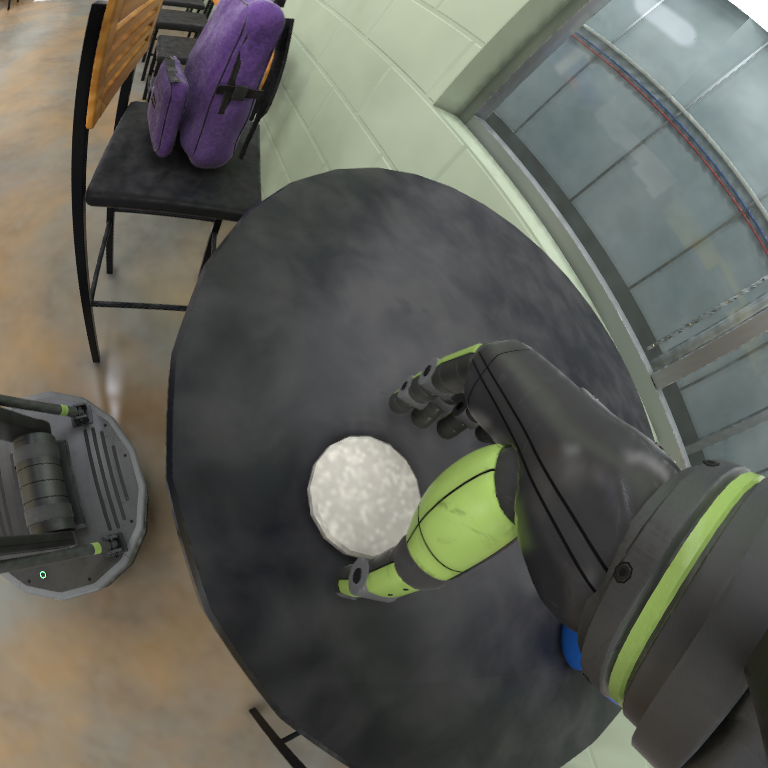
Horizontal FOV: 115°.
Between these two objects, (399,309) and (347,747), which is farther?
(399,309)

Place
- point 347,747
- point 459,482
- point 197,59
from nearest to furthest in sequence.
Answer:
1. point 459,482
2. point 347,747
3. point 197,59

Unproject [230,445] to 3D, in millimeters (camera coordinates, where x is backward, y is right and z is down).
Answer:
(-177, -76, 31)

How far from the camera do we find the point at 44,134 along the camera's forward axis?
3.640 ft

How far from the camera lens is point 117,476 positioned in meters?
0.746

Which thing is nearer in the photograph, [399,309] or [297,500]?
[297,500]

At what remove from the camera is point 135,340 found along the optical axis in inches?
44.39

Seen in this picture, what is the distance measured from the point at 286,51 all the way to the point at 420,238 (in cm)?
54.3

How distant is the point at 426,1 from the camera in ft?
2.151

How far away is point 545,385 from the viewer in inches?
4.02

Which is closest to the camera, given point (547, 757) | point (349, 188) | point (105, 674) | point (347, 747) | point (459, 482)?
point (459, 482)

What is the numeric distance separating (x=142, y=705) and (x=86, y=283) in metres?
1.170

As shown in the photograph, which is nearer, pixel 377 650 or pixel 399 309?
pixel 377 650

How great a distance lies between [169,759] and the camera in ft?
1.960

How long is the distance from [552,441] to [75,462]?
1.007 metres

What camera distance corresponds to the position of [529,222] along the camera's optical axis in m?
0.683

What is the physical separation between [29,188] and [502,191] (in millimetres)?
1916

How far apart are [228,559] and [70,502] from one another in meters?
0.811

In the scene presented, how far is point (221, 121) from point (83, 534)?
0.929 m

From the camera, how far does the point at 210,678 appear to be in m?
0.812

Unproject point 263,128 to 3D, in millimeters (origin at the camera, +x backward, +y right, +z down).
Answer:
(-1393, -543, -1152)

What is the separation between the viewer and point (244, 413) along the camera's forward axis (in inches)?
7.42

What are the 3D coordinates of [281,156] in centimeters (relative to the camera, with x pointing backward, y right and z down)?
(-130.9, -41.2, -91.5)
